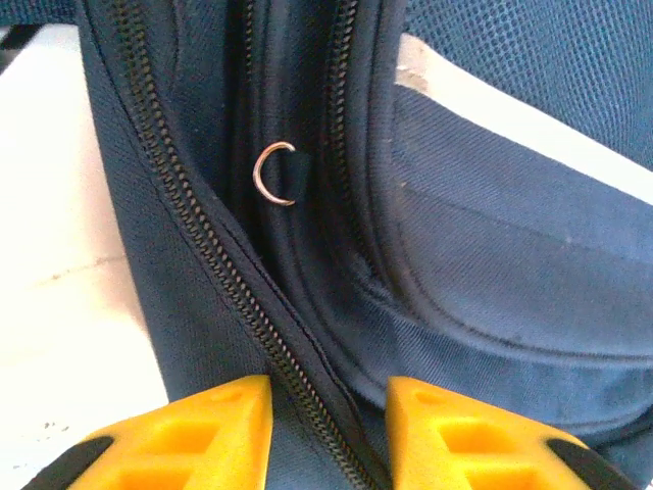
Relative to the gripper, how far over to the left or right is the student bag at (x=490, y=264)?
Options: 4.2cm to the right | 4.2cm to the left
4.2cm to the right

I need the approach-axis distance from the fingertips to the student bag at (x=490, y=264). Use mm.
25mm

